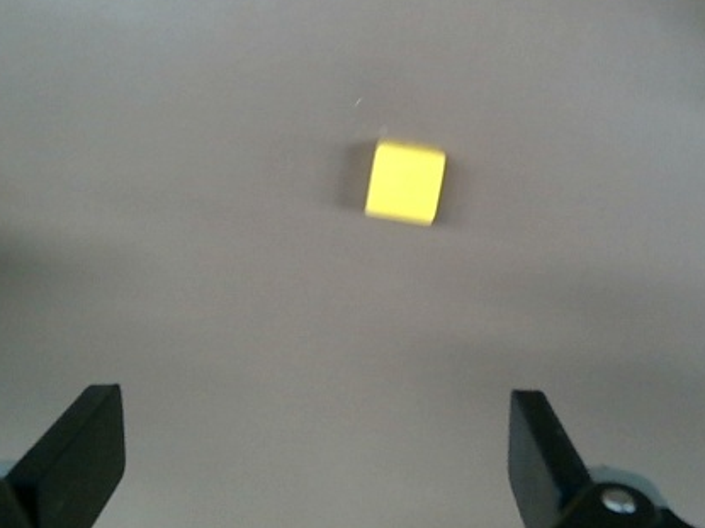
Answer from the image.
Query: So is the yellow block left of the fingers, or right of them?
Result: right
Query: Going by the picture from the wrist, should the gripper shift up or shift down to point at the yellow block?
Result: up
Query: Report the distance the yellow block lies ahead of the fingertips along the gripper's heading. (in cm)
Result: 30.8cm
